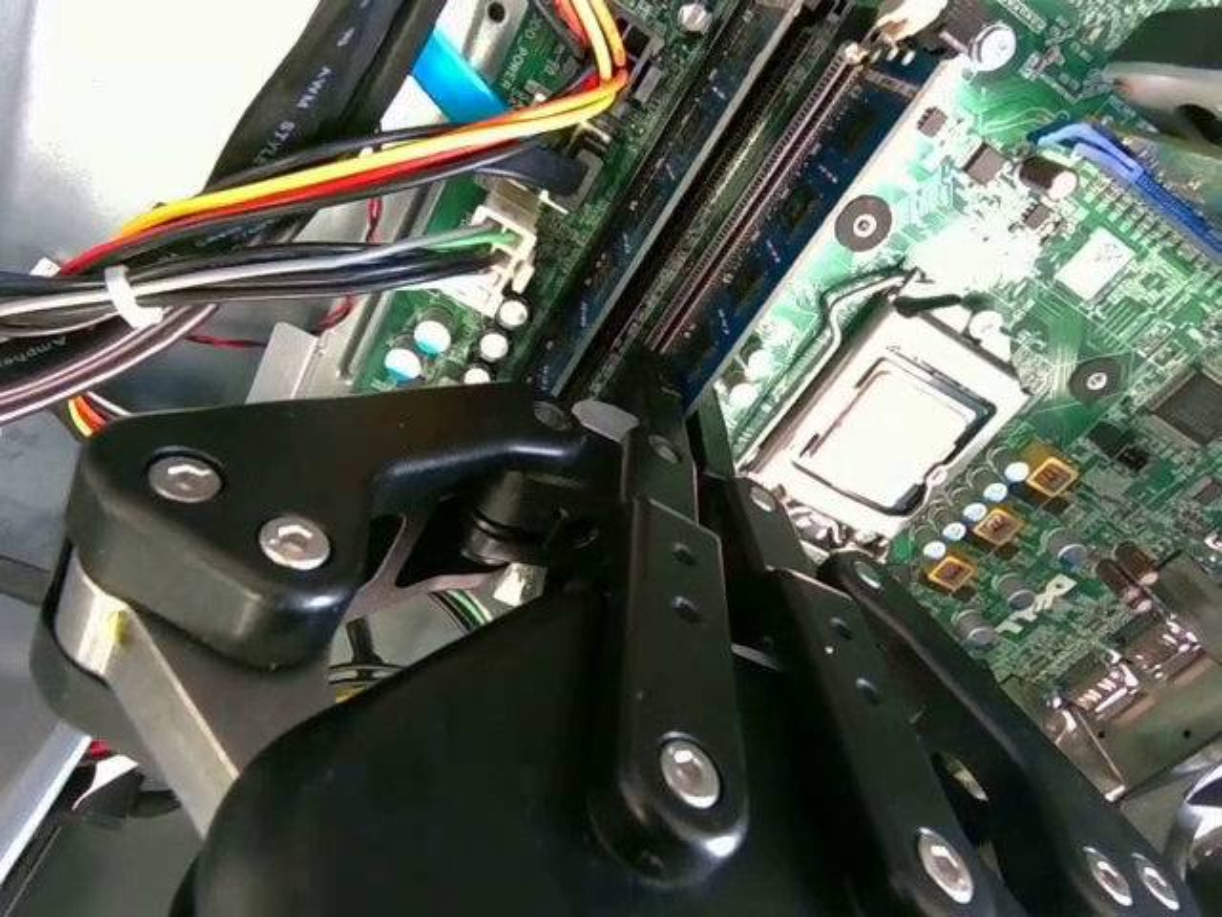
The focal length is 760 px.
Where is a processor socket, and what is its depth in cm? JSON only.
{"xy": [905, 405], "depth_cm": 17.9}
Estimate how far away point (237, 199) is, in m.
0.104
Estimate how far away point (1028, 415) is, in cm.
18.8
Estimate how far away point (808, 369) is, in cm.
17.7
